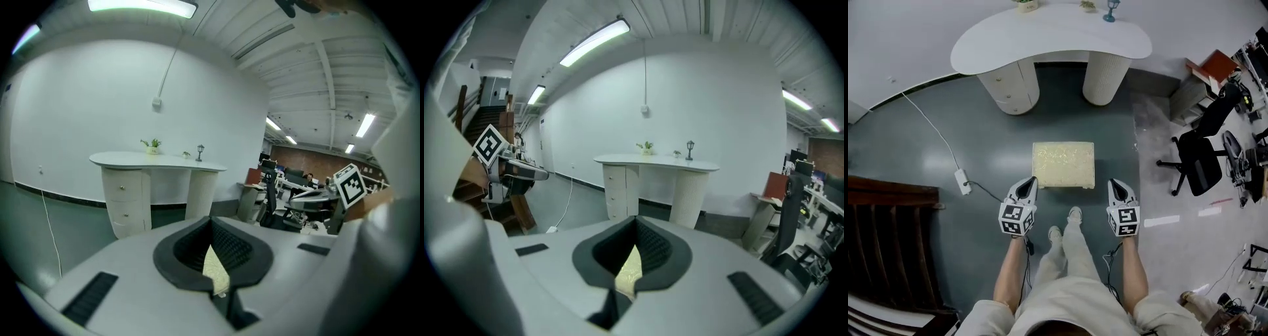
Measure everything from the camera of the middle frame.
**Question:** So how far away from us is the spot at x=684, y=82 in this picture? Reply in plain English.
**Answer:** 90 centimetres.

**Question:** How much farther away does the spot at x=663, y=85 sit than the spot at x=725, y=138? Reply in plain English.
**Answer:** By about 16 centimetres.

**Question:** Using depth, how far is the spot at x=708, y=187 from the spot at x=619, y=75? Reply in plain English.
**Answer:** Just about 203 centimetres.

